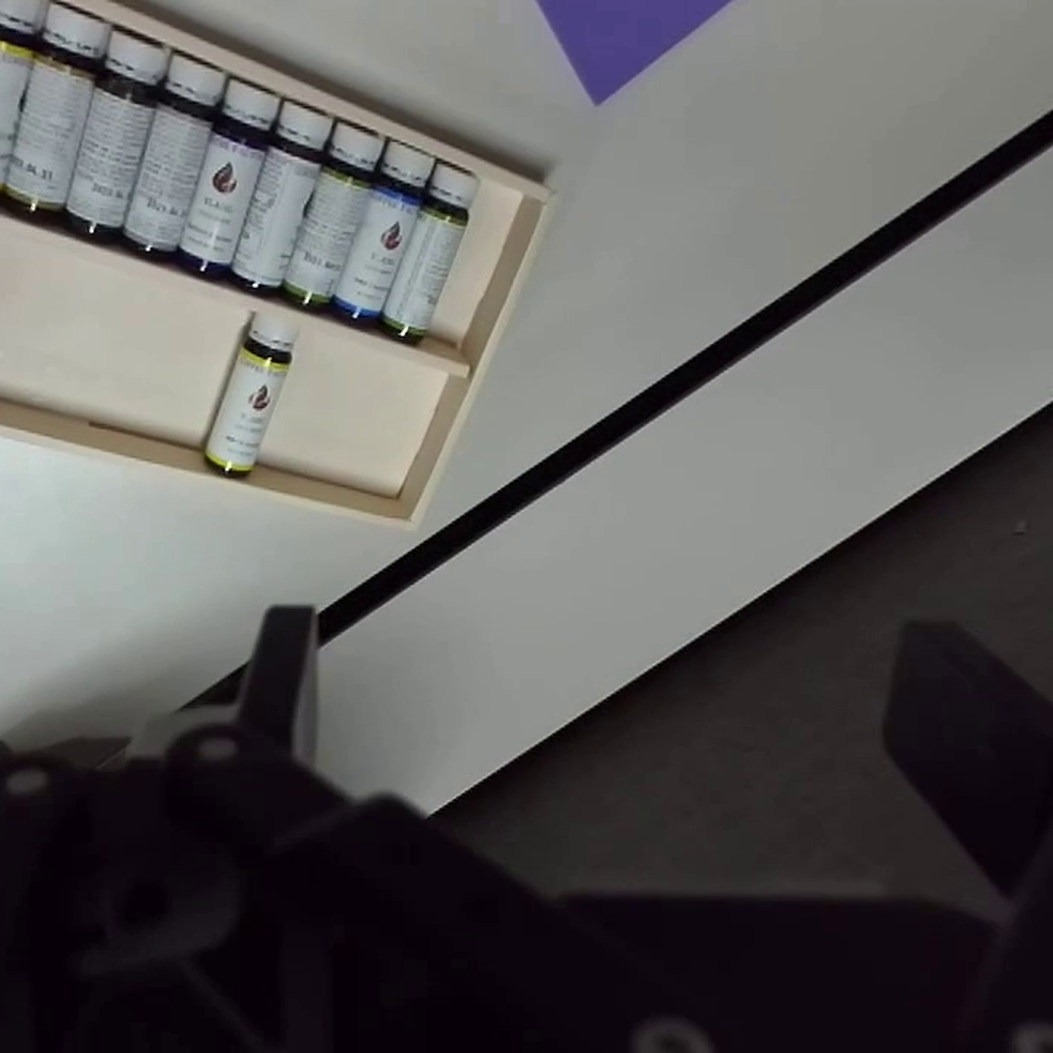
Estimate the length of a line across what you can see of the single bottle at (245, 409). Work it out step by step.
True span: about 8.2 cm
Opposite edges: (222, 475), (278, 318)
Apparent span = sqrt((278 - 222)^2 + (475 - 318)^2) = 167 px
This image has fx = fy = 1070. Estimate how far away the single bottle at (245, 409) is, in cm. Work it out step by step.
Depth = focal length * true span / apparent span = 1070 * 8.2 / 167 = 52.5 cm
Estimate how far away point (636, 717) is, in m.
0.671
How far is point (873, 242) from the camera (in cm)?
57.5
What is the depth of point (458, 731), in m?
0.649
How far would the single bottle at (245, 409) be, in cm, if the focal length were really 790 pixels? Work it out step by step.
Depth = focal length * true span / apparent span = 790 * 8.2 / 167 = 38.8 cm
